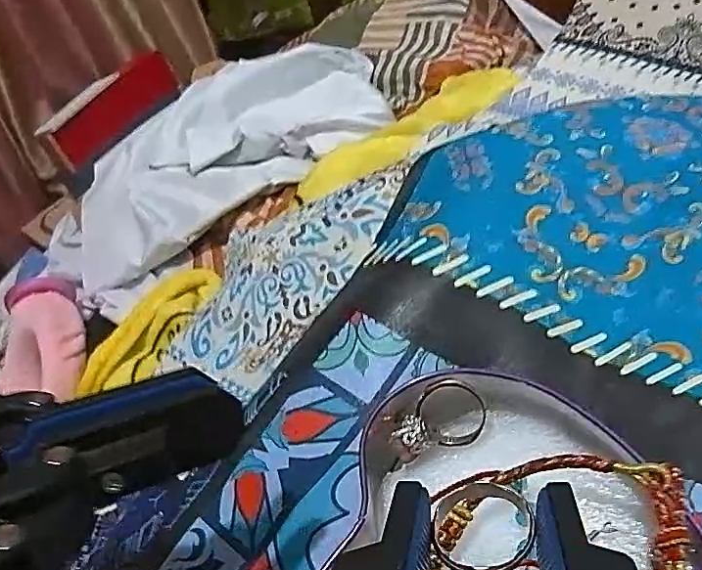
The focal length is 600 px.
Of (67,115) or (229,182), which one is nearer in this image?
(229,182)

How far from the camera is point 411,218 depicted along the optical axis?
0.27m

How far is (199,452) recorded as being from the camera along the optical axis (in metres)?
0.14

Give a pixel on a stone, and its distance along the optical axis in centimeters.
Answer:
(409,429), 17.3 centimeters

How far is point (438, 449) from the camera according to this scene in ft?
0.56

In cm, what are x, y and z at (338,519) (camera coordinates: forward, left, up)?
(18.7, 0.6, -7.5)

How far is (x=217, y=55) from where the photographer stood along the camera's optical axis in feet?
5.67

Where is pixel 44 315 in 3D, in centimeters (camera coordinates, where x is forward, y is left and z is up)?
(61.4, 34.4, -2.4)

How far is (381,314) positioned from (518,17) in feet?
2.62

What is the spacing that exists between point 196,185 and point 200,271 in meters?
0.13

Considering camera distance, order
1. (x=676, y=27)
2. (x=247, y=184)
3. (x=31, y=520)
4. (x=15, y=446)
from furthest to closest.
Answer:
(x=247, y=184) → (x=676, y=27) → (x=15, y=446) → (x=31, y=520)

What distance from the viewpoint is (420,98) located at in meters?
0.88

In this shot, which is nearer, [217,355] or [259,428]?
[259,428]

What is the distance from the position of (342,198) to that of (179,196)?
0.43 meters

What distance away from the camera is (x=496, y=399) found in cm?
17.0

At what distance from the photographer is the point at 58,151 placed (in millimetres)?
1039

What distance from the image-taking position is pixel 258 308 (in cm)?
30.7

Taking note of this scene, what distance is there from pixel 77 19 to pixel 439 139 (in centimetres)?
154.0

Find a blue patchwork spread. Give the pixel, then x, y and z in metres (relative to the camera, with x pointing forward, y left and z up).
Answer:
(689, 218), at (0.221, -0.137, 0.031)
